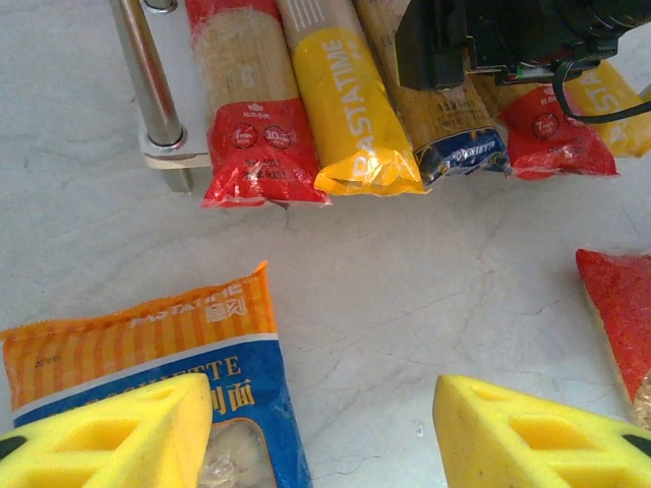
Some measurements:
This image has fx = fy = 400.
Work out how far pixel (110, 413) is from the camera's viewpoint. (Unit: inches) Digits only. -> 2.8
Report the depth value at pixel (388, 405). (Unit: inches) Digits only. -> 12.1
How far apart are pixel (45, 246) and pixel (110, 413) in real space, point to point? (Unit: inches) Digits only. -> 12.4
I need to know which of pixel (363, 440) and pixel (335, 14) is farther from the camera. -> pixel (335, 14)
Pixel (45, 246) is how far from the camera? (Unit: inches) Digits only. -> 12.7
Can you see whether pixel (90, 34) or pixel (454, 158) is farther from the camera? -> pixel (90, 34)
Not the pixel distance, the real one: how far is pixel (454, 158) from pixel (90, 34)? (Unit: inches) Digits only. -> 16.0
I'd like to know the distance between pixel (335, 14) and pixel (388, 405). (Unit: inches) Digits only. -> 12.7
